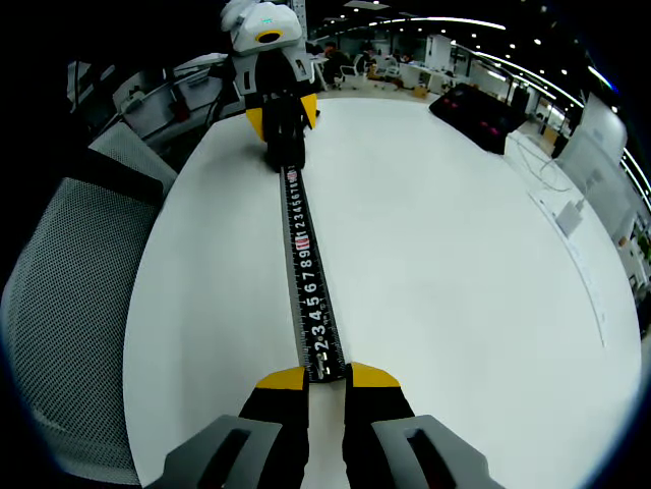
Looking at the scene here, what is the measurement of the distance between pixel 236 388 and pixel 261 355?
0.101ft

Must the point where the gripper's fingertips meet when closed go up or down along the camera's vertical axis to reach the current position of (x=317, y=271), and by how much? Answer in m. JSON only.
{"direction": "up", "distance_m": 0.053}

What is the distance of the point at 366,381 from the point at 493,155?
0.43 meters

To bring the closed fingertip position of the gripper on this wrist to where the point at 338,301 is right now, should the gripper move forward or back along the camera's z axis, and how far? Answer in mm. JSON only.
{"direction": "forward", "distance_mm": 23}

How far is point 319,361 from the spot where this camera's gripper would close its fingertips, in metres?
0.01

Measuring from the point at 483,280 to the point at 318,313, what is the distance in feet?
0.46

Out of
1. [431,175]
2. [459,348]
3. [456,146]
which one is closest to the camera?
[459,348]

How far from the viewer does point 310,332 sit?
5.08 inches

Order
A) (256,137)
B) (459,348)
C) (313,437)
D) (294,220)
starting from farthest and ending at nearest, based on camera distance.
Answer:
(256,137)
(294,220)
(459,348)
(313,437)

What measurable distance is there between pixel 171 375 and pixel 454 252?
0.26 metres

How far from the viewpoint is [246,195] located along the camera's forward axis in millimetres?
223

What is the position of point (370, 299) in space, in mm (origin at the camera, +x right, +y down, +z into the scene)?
(30, 27, 148)

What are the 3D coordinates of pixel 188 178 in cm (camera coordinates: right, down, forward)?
(-21.6, -12.6, 26.8)

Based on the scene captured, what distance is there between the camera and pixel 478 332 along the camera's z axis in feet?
0.42

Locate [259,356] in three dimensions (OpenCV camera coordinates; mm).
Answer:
(-45, 64, 128)

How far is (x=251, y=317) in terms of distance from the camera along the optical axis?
0.14 m

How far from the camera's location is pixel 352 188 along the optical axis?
0.21m

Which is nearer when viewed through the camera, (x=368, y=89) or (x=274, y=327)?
(x=274, y=327)

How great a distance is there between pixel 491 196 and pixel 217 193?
1.146 ft

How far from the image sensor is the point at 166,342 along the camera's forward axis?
0.429 ft

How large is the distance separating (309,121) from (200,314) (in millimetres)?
241

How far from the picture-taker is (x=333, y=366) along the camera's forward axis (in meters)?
0.12

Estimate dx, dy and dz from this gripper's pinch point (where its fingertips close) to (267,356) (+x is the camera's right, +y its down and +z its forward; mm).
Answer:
(-44, 2, 3)

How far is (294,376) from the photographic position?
3.44 inches

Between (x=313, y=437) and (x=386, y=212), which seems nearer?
(x=313, y=437)

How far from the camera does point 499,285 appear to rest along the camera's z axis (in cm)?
14.5

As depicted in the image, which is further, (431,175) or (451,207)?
(431,175)
